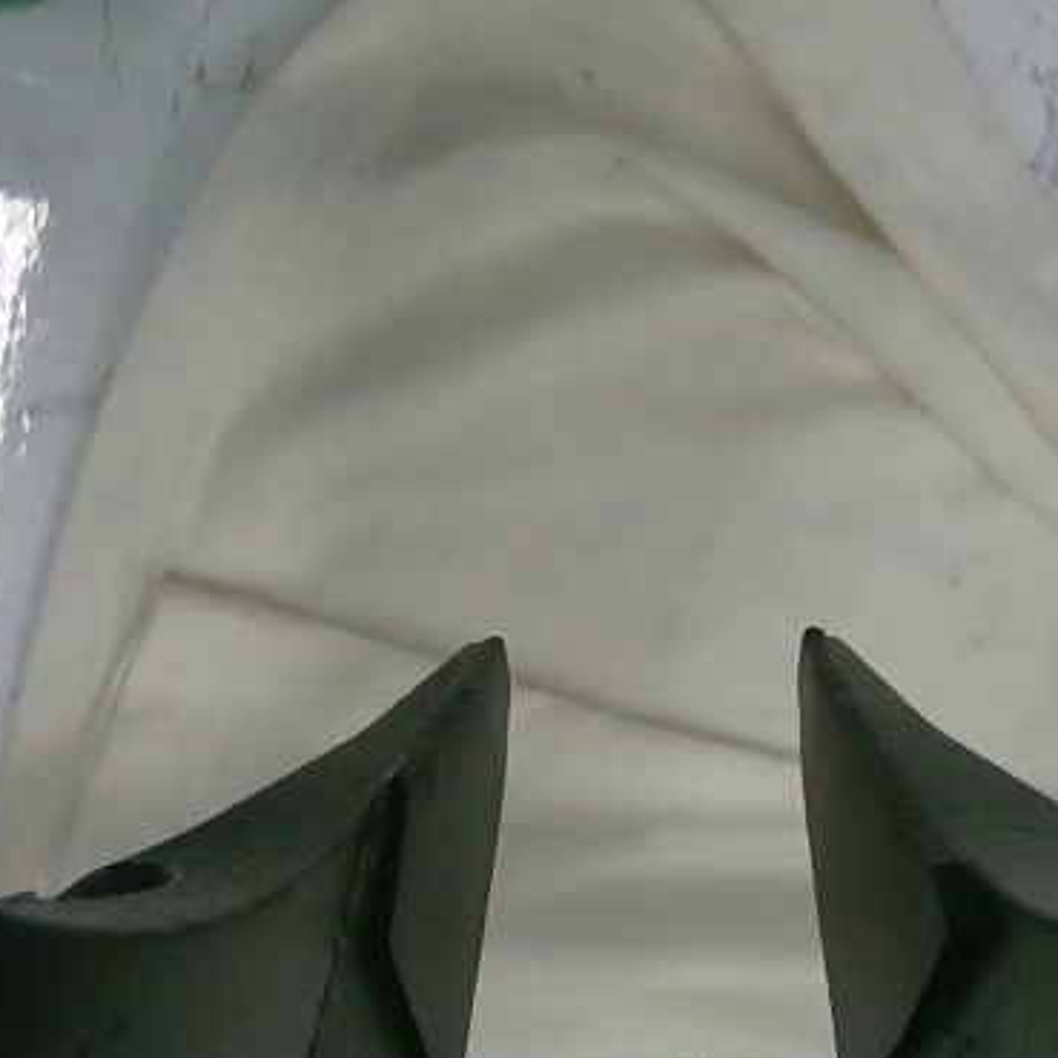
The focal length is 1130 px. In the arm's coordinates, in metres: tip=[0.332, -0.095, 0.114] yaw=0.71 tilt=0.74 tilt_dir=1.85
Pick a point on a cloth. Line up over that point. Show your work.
Cloth: at (623, 311)
Going straight down, the gripper lands at: (485, 518)
Gap right in the image ~ 0.031 m
Gap up in the image ~ 0.043 m
Image right, in the arm's axes = (cos(yaw), sin(yaw)) = (cos(0.71), sin(0.71)) = (0.758, 0.652)
Image up, in the arm's axes = (-sin(yaw), cos(yaw)) = (-0.652, 0.758)
Move = gap right * image right + gap up * image up = 0.031 * (0.758, 0.652) + 0.043 * (-0.652, 0.758) = (-0.005, 0.053) m
New position = tip + move = (0.332, -0.095) + (-0.005, 0.053) = (0.327, -0.042) m
Distance to move = sqrt((-0.005)**2 + 0.053**2) = 0.053 m
Lined up before moving (within 0.02 m)? 0.053 >= 0.02, so no
